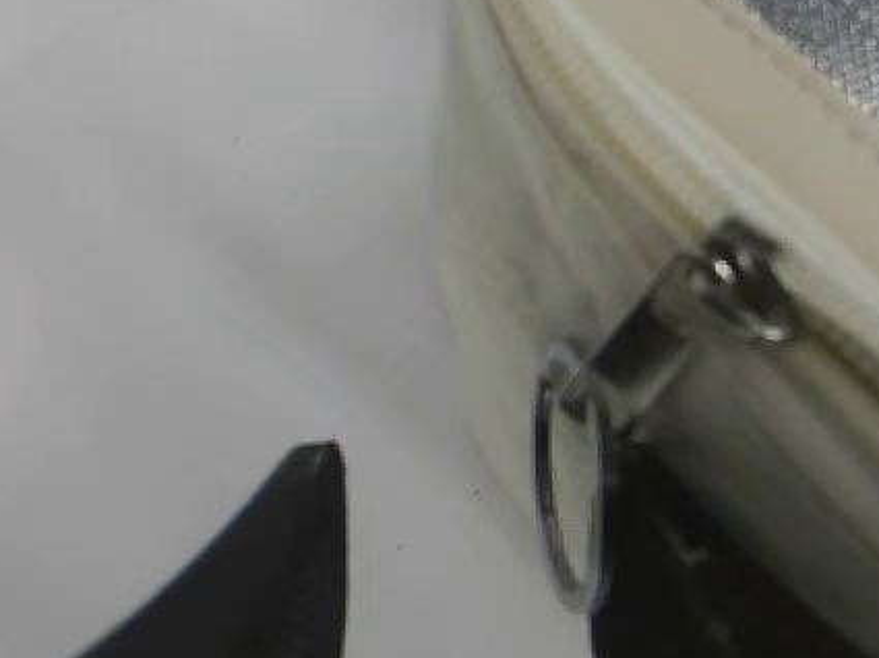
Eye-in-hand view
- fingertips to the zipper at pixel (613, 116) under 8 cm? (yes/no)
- Yes
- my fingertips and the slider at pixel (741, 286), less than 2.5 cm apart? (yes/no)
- No
